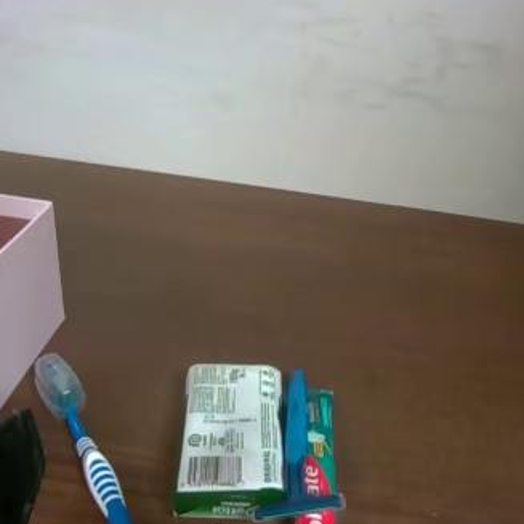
How much reach is still needed along the approach axis to get level with the toothpaste tube @ (314, 471) in cm? Digits only. 11.5
gripper to the blue toothbrush @ (58, 383): go left or go right? left
Align with the toothpaste tube @ (314, 471): left or right? right
From the tips of the fingers, how far forward along the approach axis is the blue toothbrush @ (58, 383) in cm? Digits only. 15.9
Up or down, in the image from the gripper's camera, to point the fingers at the toothpaste tube @ (314, 471)? down
